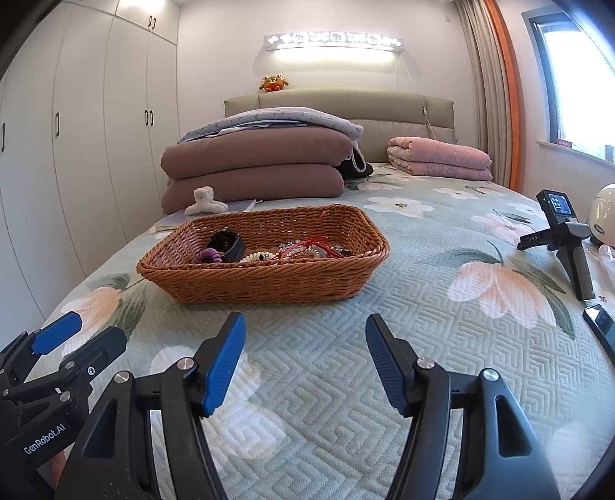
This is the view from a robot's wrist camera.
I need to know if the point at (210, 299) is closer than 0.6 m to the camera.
Yep.

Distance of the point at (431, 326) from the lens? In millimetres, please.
Roughly 208 mm.

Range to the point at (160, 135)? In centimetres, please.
Roughly 143.5 cm.

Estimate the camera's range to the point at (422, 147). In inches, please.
Roughly 43.6 in.

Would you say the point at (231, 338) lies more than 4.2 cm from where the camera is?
Yep.

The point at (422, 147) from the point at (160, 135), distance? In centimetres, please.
Roughly 187.7 cm.

